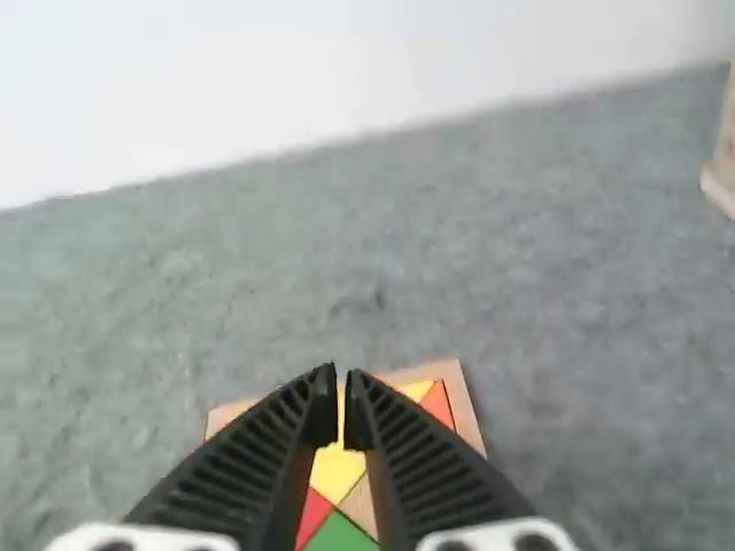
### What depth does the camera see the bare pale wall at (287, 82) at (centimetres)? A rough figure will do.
41 cm

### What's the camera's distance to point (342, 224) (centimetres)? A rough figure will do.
34 cm

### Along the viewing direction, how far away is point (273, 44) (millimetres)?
385 mm

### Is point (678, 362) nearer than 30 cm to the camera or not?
Yes

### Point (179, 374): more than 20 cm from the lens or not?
Yes

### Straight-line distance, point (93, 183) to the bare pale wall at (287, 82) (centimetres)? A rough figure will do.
20 cm

